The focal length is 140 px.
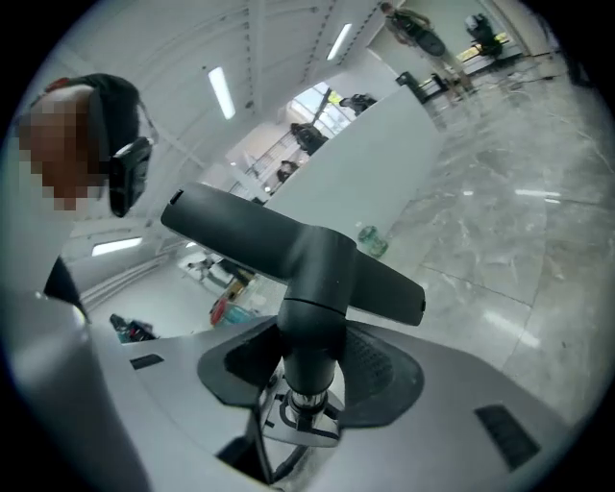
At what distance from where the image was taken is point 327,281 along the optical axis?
0.10 meters

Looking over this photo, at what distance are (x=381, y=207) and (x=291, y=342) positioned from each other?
0.76m

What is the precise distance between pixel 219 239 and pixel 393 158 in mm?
891

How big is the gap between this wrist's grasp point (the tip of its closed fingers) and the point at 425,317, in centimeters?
45.9

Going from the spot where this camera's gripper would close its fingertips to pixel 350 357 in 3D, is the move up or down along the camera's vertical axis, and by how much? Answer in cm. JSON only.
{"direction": "down", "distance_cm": 2.5}

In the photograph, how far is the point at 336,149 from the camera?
574 mm

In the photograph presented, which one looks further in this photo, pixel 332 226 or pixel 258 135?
pixel 258 135

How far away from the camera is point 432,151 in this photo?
0.72 m

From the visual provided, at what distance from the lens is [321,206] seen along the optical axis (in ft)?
2.00

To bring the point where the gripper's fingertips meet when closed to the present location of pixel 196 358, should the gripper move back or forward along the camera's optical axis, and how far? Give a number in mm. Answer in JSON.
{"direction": "back", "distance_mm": 65}

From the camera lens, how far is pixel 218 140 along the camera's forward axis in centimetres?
251.2

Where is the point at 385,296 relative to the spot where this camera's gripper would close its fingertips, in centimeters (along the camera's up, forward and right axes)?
(1.2, 0.4, 6.9)

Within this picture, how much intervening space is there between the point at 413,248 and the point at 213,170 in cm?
423.8

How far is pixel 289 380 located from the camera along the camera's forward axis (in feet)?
0.31

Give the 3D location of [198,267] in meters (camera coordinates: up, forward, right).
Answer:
(-0.664, 3.972, -3.653)

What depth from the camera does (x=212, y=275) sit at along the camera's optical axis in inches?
159.19

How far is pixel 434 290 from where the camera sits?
0.38 metres

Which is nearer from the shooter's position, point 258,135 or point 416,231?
point 416,231

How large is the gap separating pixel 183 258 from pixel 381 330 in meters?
5.64

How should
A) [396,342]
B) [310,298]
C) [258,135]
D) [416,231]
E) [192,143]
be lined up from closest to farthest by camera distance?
[396,342]
[310,298]
[416,231]
[192,143]
[258,135]

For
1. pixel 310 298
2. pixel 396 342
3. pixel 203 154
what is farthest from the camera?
pixel 203 154

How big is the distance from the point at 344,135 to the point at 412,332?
82.5 cm

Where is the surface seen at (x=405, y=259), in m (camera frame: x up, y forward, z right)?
(-0.054, 0.550, 0.394)

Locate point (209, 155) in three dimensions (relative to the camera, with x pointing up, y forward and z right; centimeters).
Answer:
(217.1, 267.0, -239.5)

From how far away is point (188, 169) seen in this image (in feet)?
7.96

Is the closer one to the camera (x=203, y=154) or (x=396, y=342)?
(x=396, y=342)

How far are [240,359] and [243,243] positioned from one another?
73 millimetres
